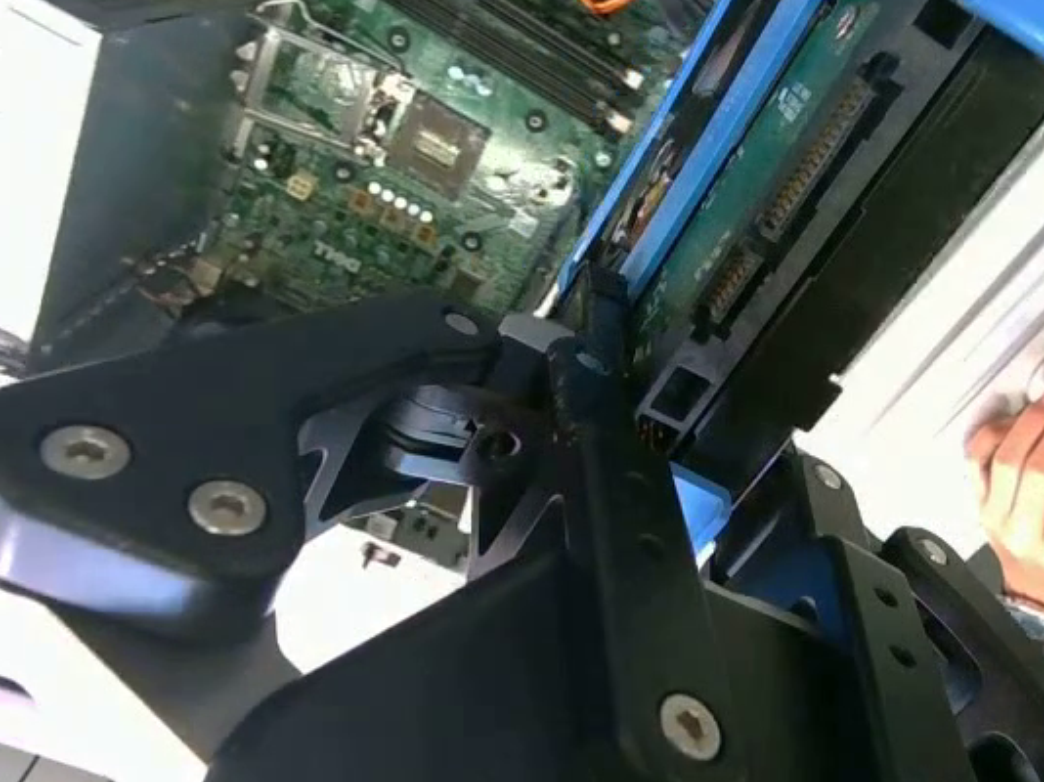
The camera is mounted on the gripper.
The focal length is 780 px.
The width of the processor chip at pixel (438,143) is 4.1cm.
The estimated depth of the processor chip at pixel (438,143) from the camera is 39.6cm.
